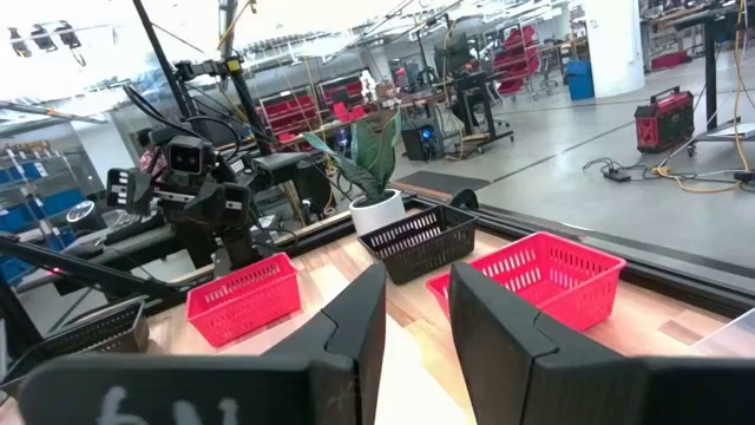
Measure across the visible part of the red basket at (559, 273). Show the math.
Real size ≈ 12.4 cm
Edge pixels: (487, 255), (614, 299)
Size in the image = √((614 − 487)² + (299 − 255)²) = 134 px
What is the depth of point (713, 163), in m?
2.627
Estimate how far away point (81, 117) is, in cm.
321.3
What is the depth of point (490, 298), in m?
0.081
